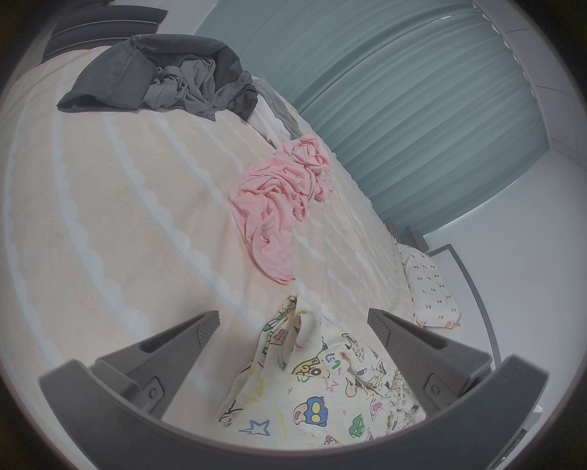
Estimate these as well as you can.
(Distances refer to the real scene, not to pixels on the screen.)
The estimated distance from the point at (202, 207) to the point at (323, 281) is 21 cm.
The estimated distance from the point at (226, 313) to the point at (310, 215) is 25 cm.
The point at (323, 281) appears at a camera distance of 25 cm.
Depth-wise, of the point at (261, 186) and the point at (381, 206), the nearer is the point at (261, 186).
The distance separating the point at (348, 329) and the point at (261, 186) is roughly 27 cm.
